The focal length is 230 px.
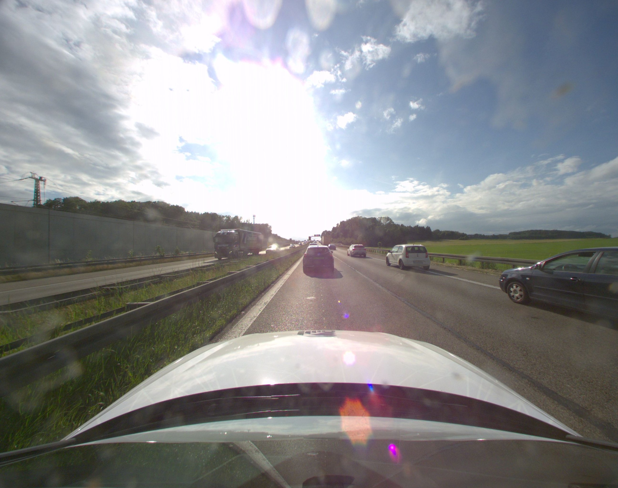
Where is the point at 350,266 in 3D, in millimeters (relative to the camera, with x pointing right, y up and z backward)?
(2517, -1588, -15505)

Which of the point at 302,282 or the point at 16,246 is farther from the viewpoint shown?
the point at 16,246

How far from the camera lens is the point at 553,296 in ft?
16.1

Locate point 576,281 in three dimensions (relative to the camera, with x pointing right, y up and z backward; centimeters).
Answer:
(509, -74, -447)

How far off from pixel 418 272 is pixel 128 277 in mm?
17003

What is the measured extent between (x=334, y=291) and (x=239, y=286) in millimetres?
2958

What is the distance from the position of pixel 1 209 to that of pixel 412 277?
30865mm

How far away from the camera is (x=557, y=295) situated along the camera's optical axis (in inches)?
191

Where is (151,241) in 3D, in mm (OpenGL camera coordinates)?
(-24797, 116, -35407)

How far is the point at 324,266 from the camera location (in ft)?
40.6

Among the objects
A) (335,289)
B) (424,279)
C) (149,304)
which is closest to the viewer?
(149,304)

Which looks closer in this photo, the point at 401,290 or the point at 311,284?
the point at 401,290

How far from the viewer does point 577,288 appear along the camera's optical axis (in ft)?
14.6

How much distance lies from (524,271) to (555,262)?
61cm

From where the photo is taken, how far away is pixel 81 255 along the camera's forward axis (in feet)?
81.5

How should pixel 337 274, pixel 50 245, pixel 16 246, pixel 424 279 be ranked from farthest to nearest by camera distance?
pixel 50 245 → pixel 16 246 → pixel 337 274 → pixel 424 279

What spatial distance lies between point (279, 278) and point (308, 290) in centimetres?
341

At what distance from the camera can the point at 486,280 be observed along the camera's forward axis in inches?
359

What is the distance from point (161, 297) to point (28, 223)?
27.6 m

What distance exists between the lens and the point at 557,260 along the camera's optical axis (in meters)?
4.96

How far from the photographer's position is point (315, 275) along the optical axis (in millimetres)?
11442

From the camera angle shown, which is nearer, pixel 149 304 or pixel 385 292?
pixel 149 304

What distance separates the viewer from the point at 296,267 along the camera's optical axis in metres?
15.4
